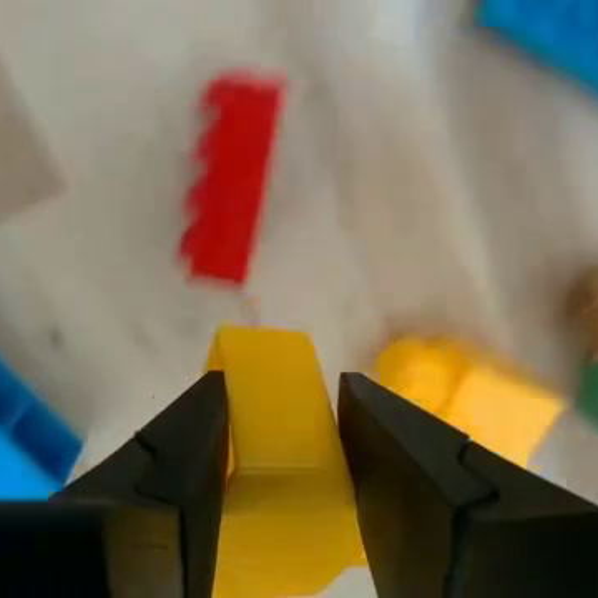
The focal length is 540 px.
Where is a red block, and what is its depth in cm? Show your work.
Location: (233, 175)
Endpoints: (209, 281), (248, 72)
Apparent size = sqrt((248 - 209)^2 + (281 - 72)^2) = 213 px
Real size ≈ 6.4 cm
Depth = focal length * real size / apparent size = 540 * 6.4 / 213 = 16.2 cm
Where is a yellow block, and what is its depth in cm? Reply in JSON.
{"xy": [273, 434], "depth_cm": 9.1}
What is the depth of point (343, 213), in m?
0.197
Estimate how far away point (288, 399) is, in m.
0.099
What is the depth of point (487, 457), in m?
0.069
